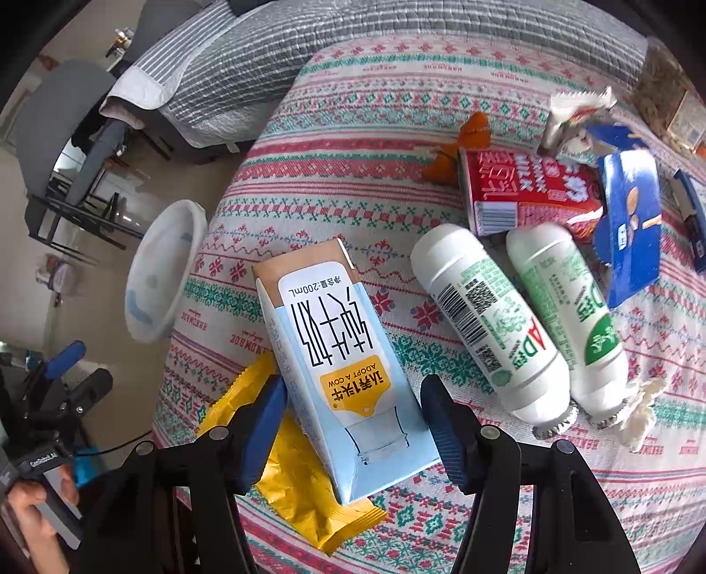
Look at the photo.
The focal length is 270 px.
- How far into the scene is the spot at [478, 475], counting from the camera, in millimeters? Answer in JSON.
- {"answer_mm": 62}
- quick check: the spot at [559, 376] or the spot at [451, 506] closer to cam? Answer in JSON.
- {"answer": "spot at [559, 376]"}
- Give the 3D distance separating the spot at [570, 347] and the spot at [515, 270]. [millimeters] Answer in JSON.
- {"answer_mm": 58}
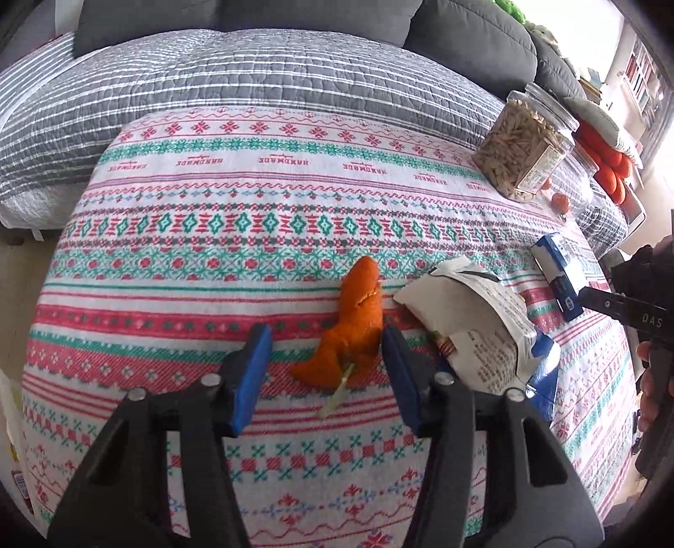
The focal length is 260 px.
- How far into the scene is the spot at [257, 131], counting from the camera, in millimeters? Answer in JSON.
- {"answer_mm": 208}
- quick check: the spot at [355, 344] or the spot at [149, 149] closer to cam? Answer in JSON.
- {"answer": "spot at [355, 344]"}
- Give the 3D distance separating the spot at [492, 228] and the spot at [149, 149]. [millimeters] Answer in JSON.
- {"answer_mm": 327}
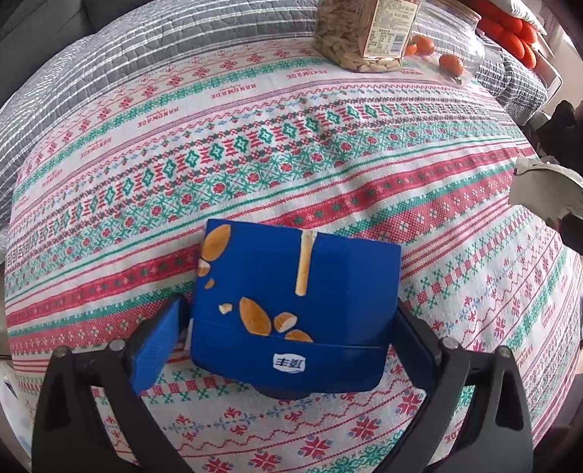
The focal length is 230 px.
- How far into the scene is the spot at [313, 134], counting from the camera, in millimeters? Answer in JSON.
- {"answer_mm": 150}
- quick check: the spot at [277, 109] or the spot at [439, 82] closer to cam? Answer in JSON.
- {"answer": "spot at [277, 109]"}
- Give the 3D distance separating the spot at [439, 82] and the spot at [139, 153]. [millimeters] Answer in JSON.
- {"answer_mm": 336}
